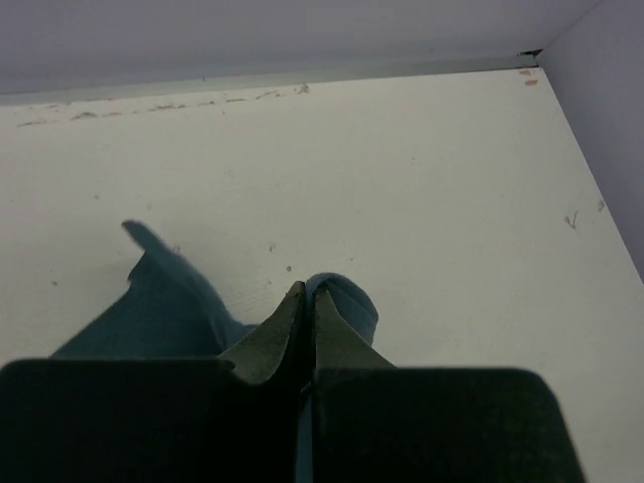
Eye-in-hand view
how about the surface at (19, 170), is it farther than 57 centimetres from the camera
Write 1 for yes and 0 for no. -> 0
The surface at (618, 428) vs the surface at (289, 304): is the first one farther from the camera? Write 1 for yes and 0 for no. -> 1
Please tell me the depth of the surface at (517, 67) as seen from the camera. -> About 63.4 centimetres.
